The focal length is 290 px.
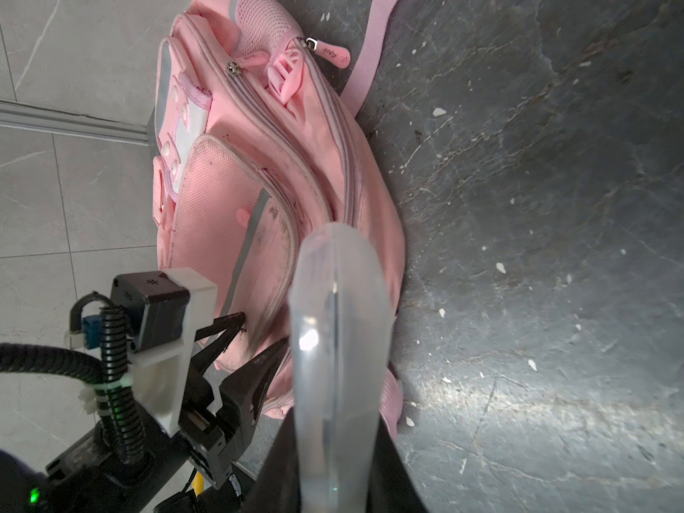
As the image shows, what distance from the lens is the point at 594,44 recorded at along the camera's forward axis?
5.62 inches

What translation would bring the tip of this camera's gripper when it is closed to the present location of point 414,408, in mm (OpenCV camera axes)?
(61, 67, 144)

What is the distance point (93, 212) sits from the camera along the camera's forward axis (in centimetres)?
68.0

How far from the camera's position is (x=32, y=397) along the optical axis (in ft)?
1.847

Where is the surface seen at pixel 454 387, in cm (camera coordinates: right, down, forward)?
(8.3, 9.0, 21.2)

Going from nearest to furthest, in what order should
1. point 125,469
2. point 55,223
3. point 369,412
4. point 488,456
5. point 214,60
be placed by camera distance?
point 369,412 < point 125,469 < point 488,456 < point 214,60 < point 55,223

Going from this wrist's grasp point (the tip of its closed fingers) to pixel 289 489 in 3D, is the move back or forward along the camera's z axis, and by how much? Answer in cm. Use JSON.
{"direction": "back", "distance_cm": 3.5}

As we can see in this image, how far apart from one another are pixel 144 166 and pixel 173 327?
788 millimetres

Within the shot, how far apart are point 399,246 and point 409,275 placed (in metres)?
0.024

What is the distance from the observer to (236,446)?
19.8cm

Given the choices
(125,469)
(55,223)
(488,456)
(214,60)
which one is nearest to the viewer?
(125,469)

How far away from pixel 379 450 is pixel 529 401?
0.506 ft

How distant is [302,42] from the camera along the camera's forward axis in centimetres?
23.6

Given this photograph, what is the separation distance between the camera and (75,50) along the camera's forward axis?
51.8cm

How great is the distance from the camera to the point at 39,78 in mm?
558

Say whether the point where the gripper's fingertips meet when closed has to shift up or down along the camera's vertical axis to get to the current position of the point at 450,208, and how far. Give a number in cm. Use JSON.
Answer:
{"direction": "up", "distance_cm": 8.2}

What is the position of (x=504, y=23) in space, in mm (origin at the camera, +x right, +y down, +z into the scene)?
(94, -125, 167)

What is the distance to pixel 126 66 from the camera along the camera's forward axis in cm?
57.0

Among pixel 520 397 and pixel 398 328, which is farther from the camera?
pixel 398 328

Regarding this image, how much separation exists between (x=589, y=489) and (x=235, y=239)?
0.280m

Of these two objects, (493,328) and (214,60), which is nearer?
(493,328)

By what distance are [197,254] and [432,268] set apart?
0.225 m

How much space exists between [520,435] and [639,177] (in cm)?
15.1

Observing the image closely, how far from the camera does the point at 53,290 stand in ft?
2.010

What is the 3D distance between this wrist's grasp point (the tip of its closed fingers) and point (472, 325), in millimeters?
137

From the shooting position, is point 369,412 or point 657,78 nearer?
point 369,412

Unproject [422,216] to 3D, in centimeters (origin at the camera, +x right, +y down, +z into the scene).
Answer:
(6.0, -2.8, 21.6)
